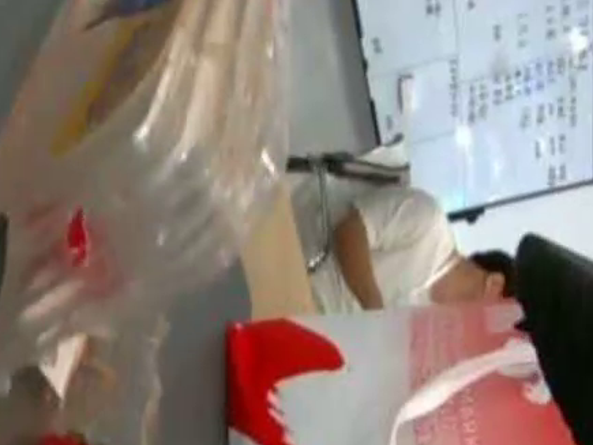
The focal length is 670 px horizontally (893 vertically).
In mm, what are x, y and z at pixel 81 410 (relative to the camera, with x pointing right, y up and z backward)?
(-84, -55, -247)

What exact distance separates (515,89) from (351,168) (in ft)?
3.485

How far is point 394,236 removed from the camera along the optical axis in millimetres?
2127

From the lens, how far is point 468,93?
3018 millimetres

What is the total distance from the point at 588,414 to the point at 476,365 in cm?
24.5

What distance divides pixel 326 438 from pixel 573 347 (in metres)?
0.293

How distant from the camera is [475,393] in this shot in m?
0.345

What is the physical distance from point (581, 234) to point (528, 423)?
3148mm

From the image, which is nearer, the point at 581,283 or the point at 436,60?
the point at 581,283

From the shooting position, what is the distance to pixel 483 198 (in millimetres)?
3254

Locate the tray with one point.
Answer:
(141,161)

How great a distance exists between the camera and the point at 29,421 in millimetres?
215

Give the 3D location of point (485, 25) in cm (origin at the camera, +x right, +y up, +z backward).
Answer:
(75.8, 60.3, -285.8)

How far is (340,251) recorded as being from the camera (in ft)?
6.754

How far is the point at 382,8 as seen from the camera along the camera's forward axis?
2875 mm

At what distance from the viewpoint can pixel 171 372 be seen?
36.8cm
